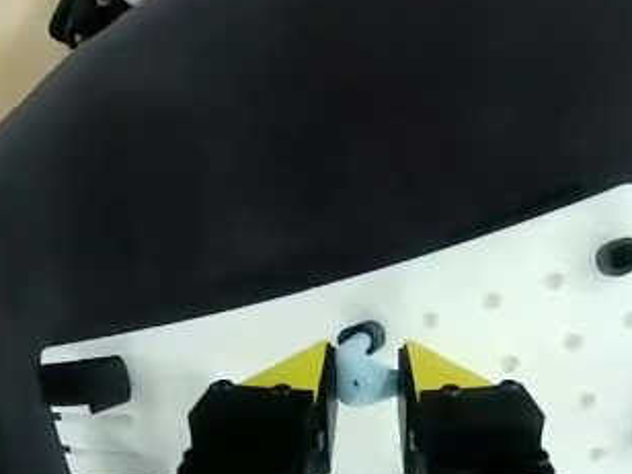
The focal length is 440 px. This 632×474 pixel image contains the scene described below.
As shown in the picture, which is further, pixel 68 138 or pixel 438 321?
pixel 68 138

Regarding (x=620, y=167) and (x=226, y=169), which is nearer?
(x=620, y=167)

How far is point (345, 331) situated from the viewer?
5.48 inches

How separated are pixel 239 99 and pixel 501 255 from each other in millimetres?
120

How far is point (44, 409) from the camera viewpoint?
0.728 ft

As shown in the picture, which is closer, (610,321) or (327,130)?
(610,321)

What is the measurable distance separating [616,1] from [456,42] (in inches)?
2.61

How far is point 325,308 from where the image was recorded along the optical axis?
14.5 cm

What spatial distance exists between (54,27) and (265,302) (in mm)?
1809

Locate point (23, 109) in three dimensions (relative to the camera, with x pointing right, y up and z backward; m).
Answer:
(-0.223, 0.085, -0.261)

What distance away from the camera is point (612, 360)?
106mm

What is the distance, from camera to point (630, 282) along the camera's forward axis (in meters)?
0.11

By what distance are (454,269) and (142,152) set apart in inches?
5.93

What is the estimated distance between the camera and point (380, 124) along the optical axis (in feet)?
0.48

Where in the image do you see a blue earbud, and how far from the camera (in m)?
(360, 374), 0.111 m

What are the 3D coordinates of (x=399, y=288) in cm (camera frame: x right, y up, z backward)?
(2.6, -1.6, -13.5)

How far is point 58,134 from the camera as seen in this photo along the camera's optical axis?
0.761 ft

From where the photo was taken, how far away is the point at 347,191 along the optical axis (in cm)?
15.0
